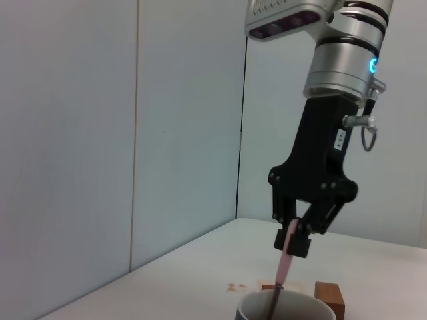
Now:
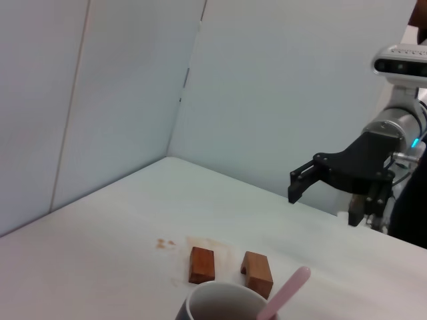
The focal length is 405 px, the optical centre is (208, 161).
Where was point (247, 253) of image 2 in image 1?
[316, 283]
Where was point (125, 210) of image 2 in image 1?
[196, 264]
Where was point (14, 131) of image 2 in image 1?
[88, 197]
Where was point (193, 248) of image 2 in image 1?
[262, 286]
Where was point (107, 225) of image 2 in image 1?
[180, 277]
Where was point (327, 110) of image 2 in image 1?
[383, 142]
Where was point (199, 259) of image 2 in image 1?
hidden
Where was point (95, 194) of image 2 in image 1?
[169, 255]
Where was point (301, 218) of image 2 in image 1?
[382, 253]
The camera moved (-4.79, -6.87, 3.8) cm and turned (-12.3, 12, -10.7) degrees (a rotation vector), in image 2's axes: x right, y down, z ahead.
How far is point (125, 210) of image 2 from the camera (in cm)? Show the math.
Match in image 1: (196, 264)
Lens distortion: small
Without the rotation = (196, 264) rotated by (12.3, -12, 10.7) degrees = (100, 165)
Shift in y = 165 − 210 = -45 px
Pixels from centre = 165 − 161 = 4 px
Depth = (focal length × move down − pixels from centre × move ahead) ÷ shift = (405 × (-6.87) − 4 × 3.8) ÷ (-45) = (-2782.35 − 15.2) ÷ (-45) = -2797.55 ÷ (-45) = 62.2 cm
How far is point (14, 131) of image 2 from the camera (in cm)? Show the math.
Match in image 1: (88, 197)
Lens distortion: small
Without the rotation = (88, 197) rotated by (12.3, -12, 10.7) degrees = (-10, 75)
Shift in y = 75 − 131 = -56 px
Pixels from centre = 75 − 161 = -86 px
Depth = (focal length × move down − pixels from centre × move ahead) ÷ shift = (405 × (-6.87) − (-86) × 3.8) ÷ (-56) = (-2782.35 − (-326.8)) ÷ (-56) = -2455.55 ÷ (-56) = 43.8 cm
